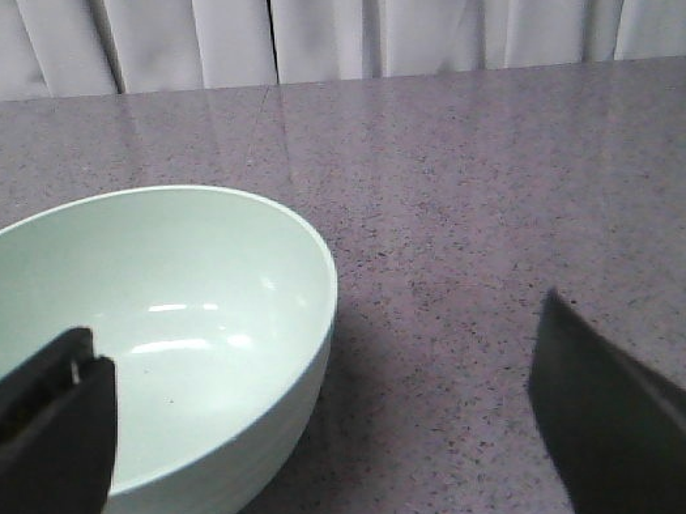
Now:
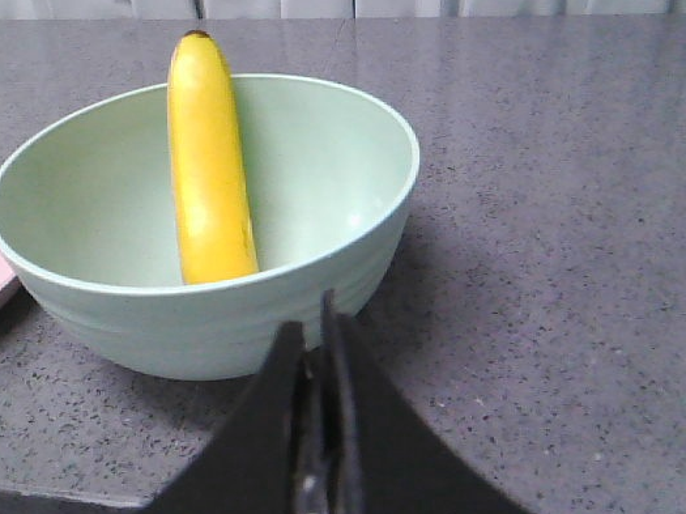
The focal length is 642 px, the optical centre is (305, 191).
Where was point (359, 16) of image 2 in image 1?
[284, 82]
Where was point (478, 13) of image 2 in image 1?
[401, 73]
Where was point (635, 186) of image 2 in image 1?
[565, 261]
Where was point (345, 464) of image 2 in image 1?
on the gripper
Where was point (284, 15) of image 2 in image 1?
[207, 84]
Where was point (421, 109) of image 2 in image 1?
[349, 185]
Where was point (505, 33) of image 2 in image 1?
[427, 93]
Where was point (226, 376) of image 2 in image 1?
out of view
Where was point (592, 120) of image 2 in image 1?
[518, 188]
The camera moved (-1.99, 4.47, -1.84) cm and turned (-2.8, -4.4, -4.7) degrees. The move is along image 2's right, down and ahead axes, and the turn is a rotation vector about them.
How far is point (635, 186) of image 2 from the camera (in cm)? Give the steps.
In image 1: (565, 261)
Lens distortion: small
Corrected for the turn = (565, 261) rotated by (2.8, 4.4, 4.7) degrees = (617, 255)
Parallax in y = 255 - 186 = 69 px
Pixels from centre = 255 - 191 = 64 px
Depth = (focal length × move down - pixels from centre × move ahead) / parallax = (642 × 4.47 - 64 × (-1.84)) / 69 = (2869.74 - (-117.76)) / 69 = 2987.5 / 69 = 43.3 cm
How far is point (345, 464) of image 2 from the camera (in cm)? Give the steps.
In image 1: it moves with the camera, so can't triangulate
Depth ≈ 7.2 cm
